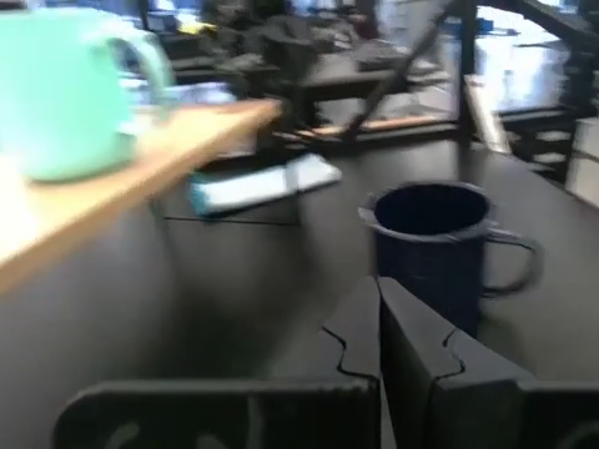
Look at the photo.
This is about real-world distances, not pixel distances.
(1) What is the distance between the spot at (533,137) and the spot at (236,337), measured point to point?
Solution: 67.4 centimetres.
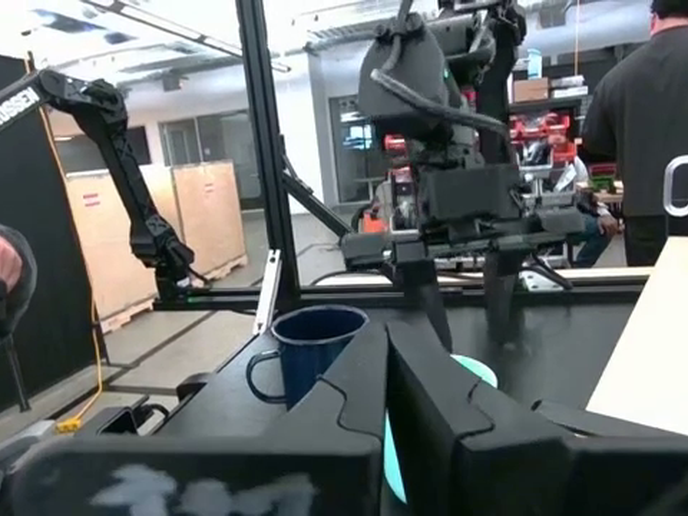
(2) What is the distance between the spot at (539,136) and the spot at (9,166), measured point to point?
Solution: 262.1 centimetres.
